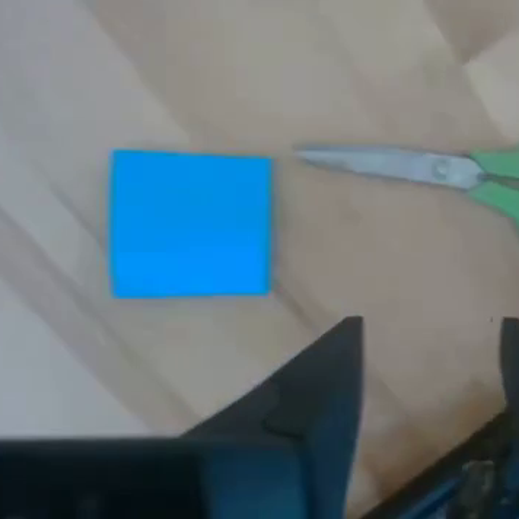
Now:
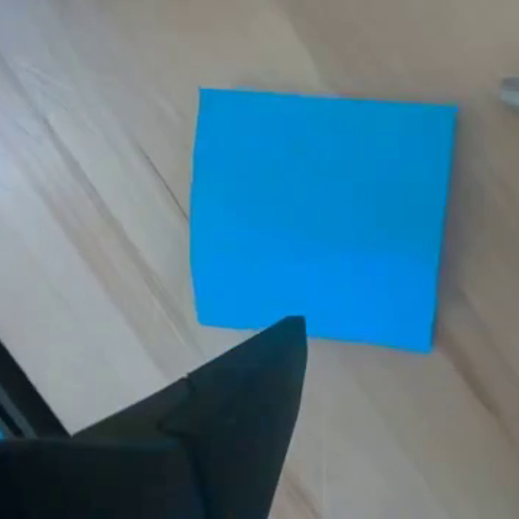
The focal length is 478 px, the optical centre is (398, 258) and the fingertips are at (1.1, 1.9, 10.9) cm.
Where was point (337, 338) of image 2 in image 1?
[210, 294]
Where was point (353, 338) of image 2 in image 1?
[221, 288]
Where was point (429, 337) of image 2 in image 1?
[265, 286]
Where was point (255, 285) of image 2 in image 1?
[159, 262]
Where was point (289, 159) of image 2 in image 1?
[179, 188]
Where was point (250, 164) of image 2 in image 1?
[155, 193]
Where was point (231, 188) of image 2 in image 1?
[143, 209]
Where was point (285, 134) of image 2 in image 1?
[175, 174]
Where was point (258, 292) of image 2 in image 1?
[160, 266]
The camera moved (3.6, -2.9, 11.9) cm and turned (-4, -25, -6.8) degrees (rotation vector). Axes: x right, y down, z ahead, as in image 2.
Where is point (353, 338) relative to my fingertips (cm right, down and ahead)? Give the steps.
Match in image 1: (221, 288)
Lens distortion: small
Without the rotation = (221, 288) rotated by (4, 25, 6.8) degrees = (437, 246)
Parallax in y = 246 - 338 = -92 px
Pixels from centre = 246 - 258 = -12 px
Depth = (focal length · move down - pixels from centre · move ahead) / parallax = (478 · (-2.9) - (-12) · 11.9) / (-92) = (-1386.2 - (-142.8)) / (-92) = -1243.4 / (-92) = 13.5 cm
Right of the camera = (x - centre x) · depth / focal length = (353 - 398) · 13.5 / 478 = -1.3 cm
Down from the camera = (y - centre y) · depth / focal length = (338 - 258) · 13.5 / 478 = 2.3 cm
From the fingertips = (right, down, depth) - fingertips = (-1.3, 2.3, 13.5) - (1.1, 1.9, 10.9) = (-2.4, 0.4, 2.6) cm
Between the fingers? no
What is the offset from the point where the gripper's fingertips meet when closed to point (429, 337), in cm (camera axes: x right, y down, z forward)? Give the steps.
Match in image 1: (265, 286)
Lens distortion: small
Without the rotation = (265, 286) rotated by (4, 25, 6.8) degrees = (477, 249)
Parallax in y = 249 - 337 = -88 px
Pixels from centre = 249 - 258 = -9 px
Depth = (focal length · move down - pixels from centre · move ahead) / parallax = (478 · (-2.9) - (-9) · 11.9) / (-88) = (-1386.2 - (-107.1)) / (-88) = -1279.1 / (-88) = 14.5 cm
Right of the camera = (x - centre x) · depth / focal length = (429 - 398) · 14.5 / 478 = 0.9 cm
Down from the camera = (y - centre y) · depth / focal length = (337 - 258) · 14.5 / 478 = 2.4 cm
From the fingertips = (right, down, depth) - fingertips = (0.9, 2.4, 14.5) - (1.1, 1.9, 10.9) = (-0.2, 0.5, 3.6) cm
Between the fingers? no
